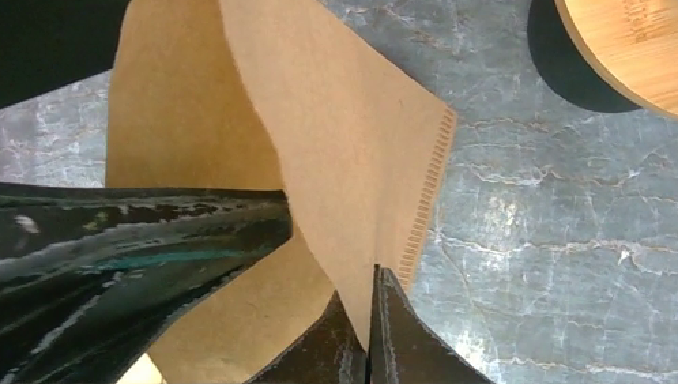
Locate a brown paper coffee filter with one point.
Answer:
[279, 102]

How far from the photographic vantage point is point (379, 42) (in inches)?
12.91

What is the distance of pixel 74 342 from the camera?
97 mm

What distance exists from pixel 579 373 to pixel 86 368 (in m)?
0.295

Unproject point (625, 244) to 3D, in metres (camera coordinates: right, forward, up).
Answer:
(0.159, 0.314, -0.029)

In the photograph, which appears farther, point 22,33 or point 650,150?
point 650,150

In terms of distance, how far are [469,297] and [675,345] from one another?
11.9cm

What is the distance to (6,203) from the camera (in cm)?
7.5

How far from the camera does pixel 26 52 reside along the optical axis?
131 millimetres

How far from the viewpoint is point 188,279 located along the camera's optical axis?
107mm

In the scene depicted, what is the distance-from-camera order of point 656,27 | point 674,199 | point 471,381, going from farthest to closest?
1. point 674,199
2. point 656,27
3. point 471,381

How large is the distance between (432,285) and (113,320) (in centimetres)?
25.2

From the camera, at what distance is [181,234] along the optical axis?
0.312 ft

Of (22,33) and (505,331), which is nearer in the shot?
(22,33)

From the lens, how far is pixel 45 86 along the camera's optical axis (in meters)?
0.140

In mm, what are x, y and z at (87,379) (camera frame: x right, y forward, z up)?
(-44, 104, -33)

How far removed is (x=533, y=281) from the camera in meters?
0.324

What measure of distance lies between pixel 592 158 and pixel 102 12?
264mm
